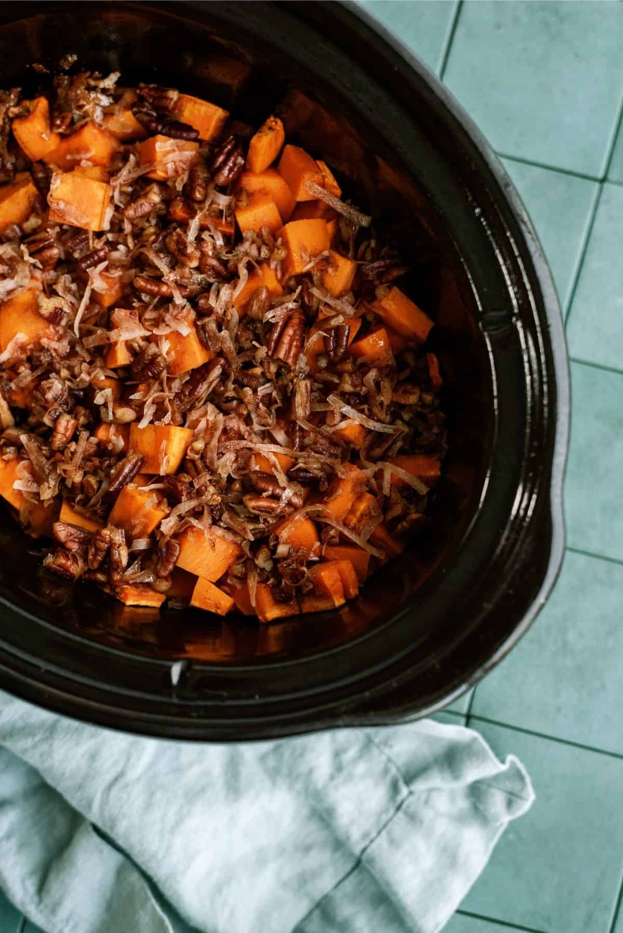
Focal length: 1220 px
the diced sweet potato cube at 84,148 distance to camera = 18.7 inches
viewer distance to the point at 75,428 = 18.8 inches
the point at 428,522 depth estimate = 18.7 inches
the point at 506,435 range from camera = 17.1 inches
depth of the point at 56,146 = 18.8 inches
